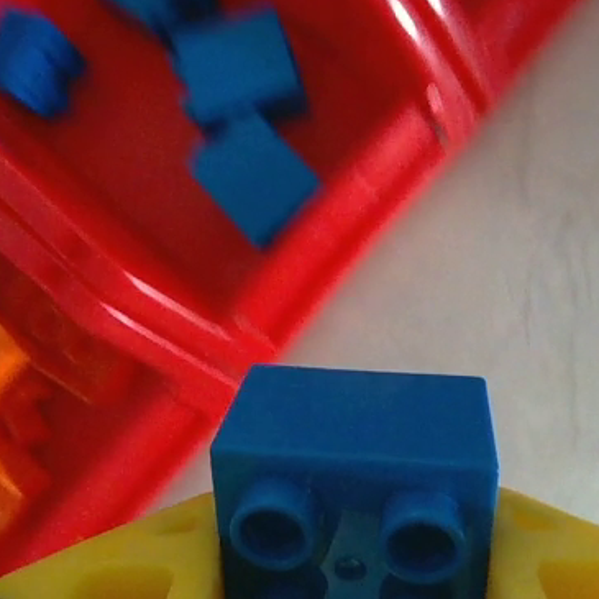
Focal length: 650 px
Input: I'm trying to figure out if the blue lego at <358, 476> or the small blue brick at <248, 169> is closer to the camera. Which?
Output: blue lego
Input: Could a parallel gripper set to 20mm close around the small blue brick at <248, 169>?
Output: No.
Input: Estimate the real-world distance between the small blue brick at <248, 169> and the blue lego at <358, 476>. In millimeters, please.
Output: 165
